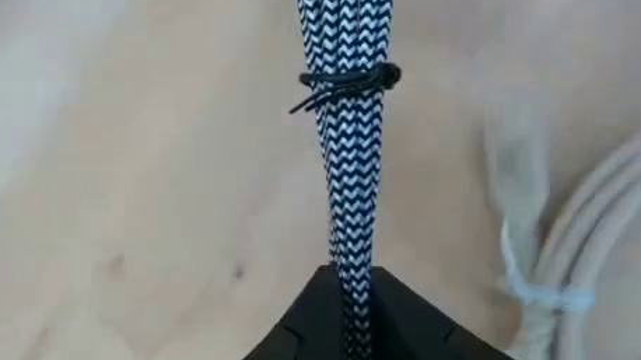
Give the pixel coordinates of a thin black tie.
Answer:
[344, 80]

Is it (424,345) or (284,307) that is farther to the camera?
(284,307)

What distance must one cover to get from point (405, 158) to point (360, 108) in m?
0.087

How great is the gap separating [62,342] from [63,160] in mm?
80

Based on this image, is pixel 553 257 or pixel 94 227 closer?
pixel 553 257

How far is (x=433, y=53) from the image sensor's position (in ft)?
0.570

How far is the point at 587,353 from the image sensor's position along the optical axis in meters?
0.163

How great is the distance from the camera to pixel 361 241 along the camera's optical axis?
9.4cm

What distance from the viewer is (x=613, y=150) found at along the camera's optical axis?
0.165 metres

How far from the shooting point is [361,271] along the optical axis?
9.5 cm

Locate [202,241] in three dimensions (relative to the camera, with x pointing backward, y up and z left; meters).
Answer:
(-0.183, -0.025, 0.049)

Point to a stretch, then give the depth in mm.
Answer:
(344, 250), 94 mm

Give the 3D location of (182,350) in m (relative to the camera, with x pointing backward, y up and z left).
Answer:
(-0.183, -0.071, 0.058)

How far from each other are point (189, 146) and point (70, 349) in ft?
0.340

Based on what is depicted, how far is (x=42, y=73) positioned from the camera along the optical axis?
0.640 feet

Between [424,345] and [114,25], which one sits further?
[114,25]

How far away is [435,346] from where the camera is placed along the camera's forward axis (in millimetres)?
66

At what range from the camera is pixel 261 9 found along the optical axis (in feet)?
0.600

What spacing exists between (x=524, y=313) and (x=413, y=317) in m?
0.109
